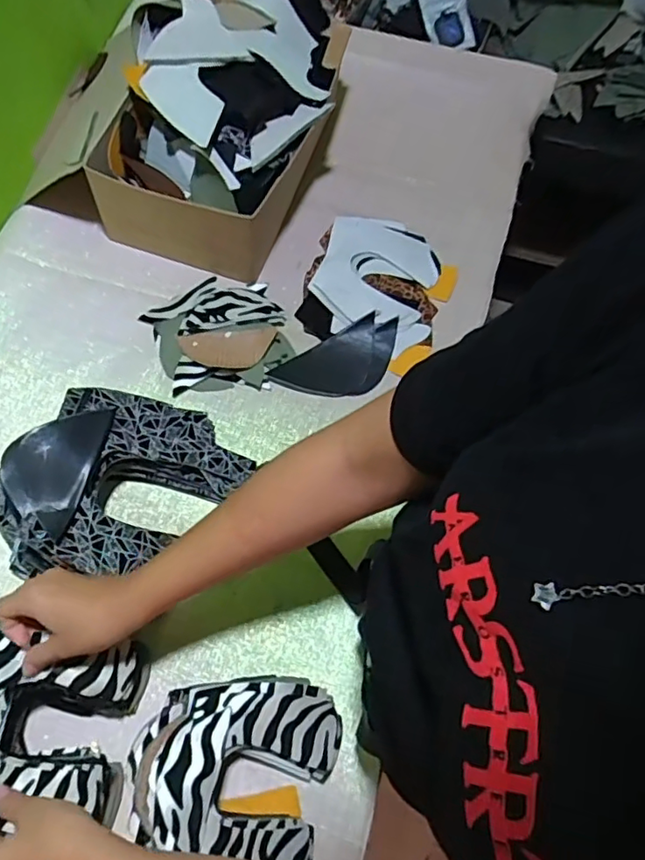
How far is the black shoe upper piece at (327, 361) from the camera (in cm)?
65.4
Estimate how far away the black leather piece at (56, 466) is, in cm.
53.1
